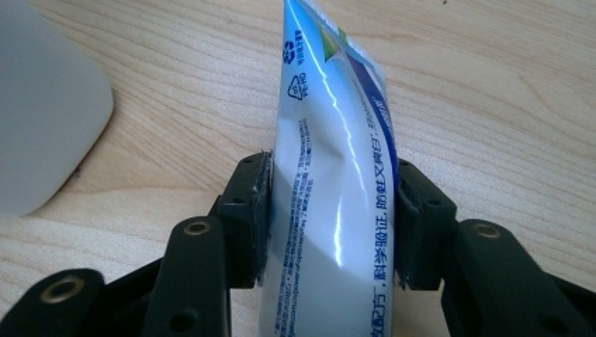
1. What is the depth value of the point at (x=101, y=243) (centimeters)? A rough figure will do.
Its depth is about 12 centimeters.
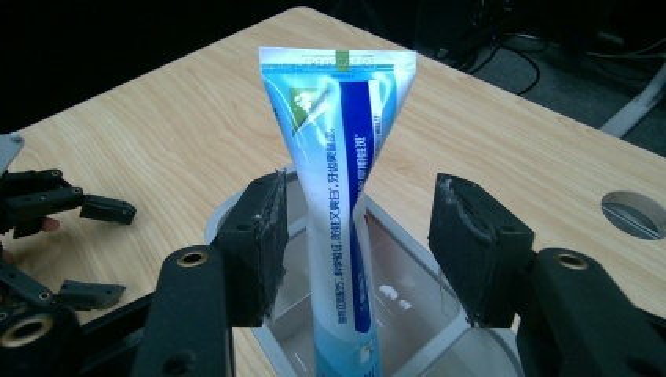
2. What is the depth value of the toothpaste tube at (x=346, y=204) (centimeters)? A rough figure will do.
Its depth is about 12 centimeters.
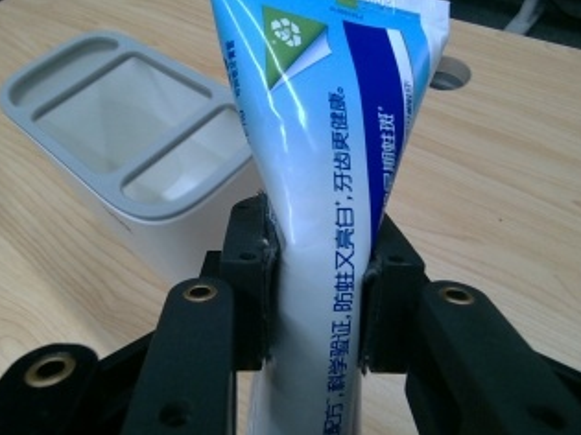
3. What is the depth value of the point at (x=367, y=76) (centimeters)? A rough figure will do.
Its depth is about 8 centimeters.
